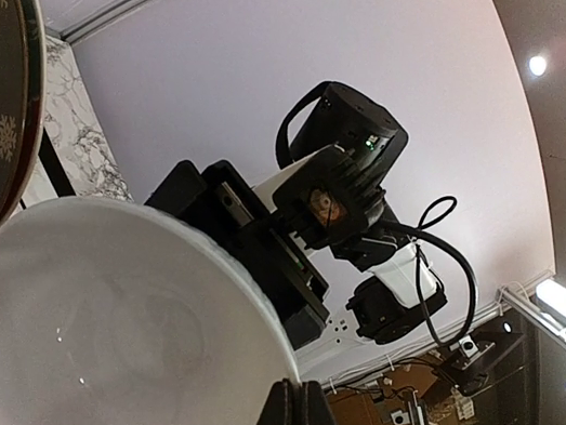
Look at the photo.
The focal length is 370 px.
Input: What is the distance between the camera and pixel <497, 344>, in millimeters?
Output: 798 millimeters or so.
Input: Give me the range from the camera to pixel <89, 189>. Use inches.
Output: Its depth is about 21.4 inches.
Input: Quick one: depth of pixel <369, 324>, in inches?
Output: The camera is 19.5 inches from pixel <369, 324>.
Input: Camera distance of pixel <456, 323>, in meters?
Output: 0.855 meters from the camera.
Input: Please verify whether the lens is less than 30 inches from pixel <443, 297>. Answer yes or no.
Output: Yes
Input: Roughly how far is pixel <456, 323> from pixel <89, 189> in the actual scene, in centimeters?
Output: About 89.3 centimeters.
